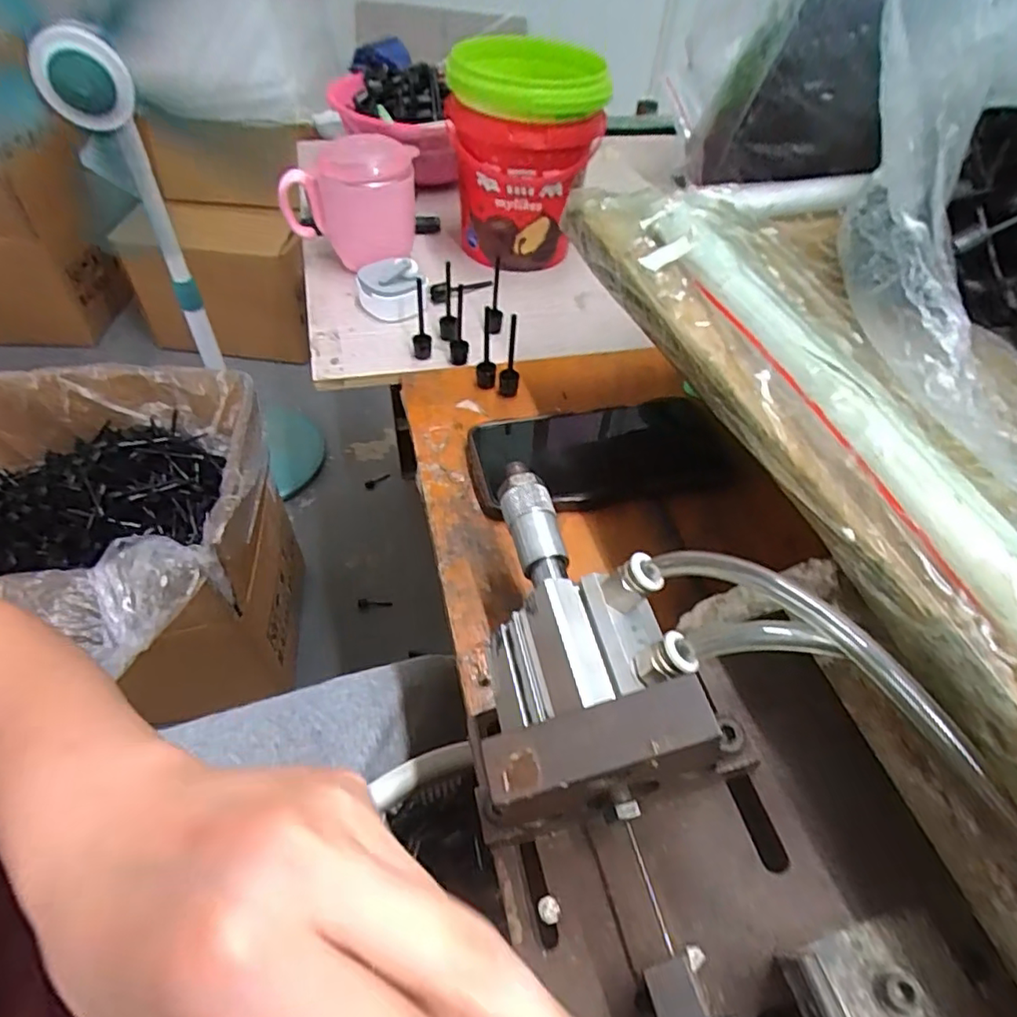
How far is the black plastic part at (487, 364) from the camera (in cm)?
42.0
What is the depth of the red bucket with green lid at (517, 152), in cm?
52.6
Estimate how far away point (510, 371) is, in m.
0.409
